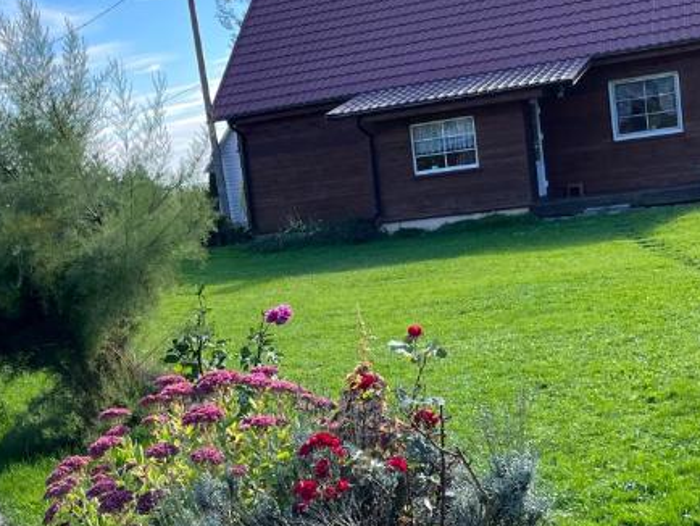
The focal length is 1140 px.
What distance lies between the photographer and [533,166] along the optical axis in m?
22.1

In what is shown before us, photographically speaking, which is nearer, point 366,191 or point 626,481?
point 626,481

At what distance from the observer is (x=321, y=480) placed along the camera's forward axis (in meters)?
4.59

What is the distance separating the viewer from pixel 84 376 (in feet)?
27.3

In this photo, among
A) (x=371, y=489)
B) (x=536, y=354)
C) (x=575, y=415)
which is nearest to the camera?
(x=371, y=489)

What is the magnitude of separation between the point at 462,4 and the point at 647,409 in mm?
18729

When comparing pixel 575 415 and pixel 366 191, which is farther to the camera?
pixel 366 191

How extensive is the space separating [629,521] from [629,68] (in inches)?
720

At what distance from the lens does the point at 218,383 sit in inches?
216

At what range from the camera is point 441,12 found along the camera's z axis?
979 inches

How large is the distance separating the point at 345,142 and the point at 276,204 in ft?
6.72

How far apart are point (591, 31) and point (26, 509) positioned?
59.2ft

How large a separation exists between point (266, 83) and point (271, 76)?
0.74 ft

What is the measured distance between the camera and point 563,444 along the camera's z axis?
662 centimetres

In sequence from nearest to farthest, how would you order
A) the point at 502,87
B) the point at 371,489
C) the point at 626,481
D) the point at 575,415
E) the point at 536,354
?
1. the point at 371,489
2. the point at 626,481
3. the point at 575,415
4. the point at 536,354
5. the point at 502,87

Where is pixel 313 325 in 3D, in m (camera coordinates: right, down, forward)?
(-0.41, 0.68, 12.58)

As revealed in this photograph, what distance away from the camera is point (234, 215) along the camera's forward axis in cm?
3500

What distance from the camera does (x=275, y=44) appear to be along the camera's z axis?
25.8m

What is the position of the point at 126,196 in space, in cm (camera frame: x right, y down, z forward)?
(-160, -48, 810)

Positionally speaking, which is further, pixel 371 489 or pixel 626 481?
pixel 626 481

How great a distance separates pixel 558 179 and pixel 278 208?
586cm

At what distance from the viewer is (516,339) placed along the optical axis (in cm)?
1013

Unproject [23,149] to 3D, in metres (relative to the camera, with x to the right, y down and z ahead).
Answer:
(-2.38, -0.84, 8.16)
